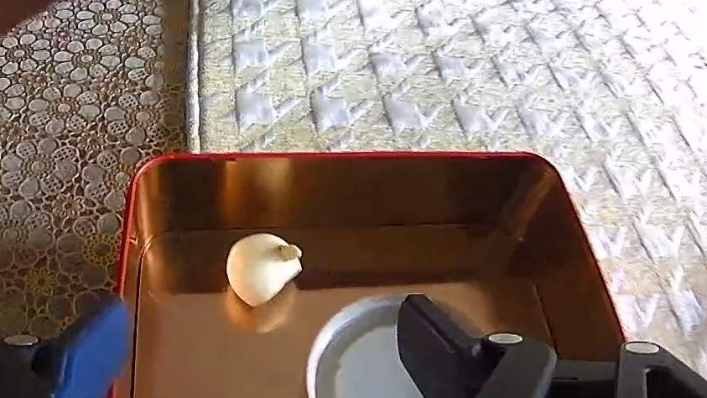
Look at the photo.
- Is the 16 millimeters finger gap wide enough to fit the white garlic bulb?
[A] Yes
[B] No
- B
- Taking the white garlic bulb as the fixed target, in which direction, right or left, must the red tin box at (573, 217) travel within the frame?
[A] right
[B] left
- B
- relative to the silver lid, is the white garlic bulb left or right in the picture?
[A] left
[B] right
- A
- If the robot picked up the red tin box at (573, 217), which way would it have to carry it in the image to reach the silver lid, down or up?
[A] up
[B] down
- B
